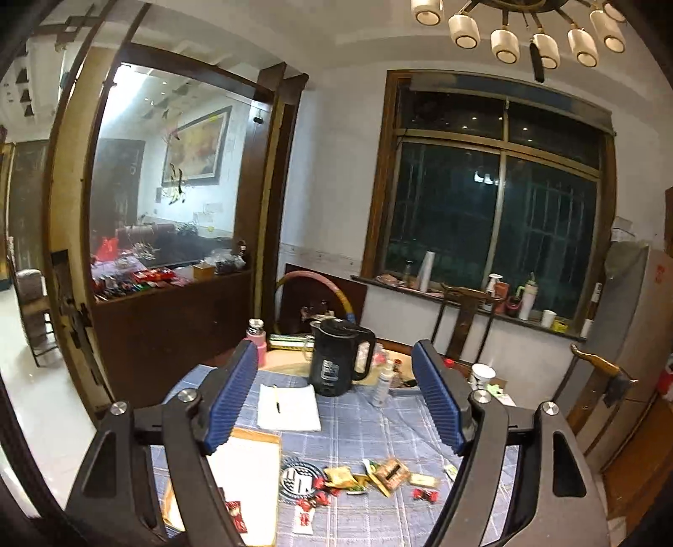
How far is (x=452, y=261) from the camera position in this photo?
1677mm

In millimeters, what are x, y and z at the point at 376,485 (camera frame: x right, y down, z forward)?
(100, 487, 455)

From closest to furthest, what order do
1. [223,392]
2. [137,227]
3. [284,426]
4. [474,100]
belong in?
[223,392] → [284,426] → [137,227] → [474,100]

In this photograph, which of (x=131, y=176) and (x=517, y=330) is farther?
(x=517, y=330)

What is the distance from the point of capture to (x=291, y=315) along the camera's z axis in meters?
2.208

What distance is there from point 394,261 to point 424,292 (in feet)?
1.076

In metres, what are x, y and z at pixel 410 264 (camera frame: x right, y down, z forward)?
(0.555, -0.095, 1.831)

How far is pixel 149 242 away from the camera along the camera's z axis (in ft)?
4.079

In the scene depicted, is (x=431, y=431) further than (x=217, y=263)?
No

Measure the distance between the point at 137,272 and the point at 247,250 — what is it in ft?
2.768

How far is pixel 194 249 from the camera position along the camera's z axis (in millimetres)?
1566

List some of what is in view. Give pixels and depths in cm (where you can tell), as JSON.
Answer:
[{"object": "cup", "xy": [481, 375], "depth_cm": 75.0}, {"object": "pink bottle", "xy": [256, 337]}, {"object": "wooden chair", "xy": [462, 320], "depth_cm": 156.6}, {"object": "small white bottle", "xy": [382, 385], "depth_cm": 73.4}, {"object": "pen", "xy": [278, 406], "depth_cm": 70.1}, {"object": "blue checked tablecloth", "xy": [370, 425], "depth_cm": 67.8}]

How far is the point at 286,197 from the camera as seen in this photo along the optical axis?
2127 mm

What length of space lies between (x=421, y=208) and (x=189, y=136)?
165.4cm

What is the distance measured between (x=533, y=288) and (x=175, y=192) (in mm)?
2373

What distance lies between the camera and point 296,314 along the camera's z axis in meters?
2.179

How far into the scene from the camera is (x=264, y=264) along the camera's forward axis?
6.720ft

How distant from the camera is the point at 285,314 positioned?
223.7 centimetres
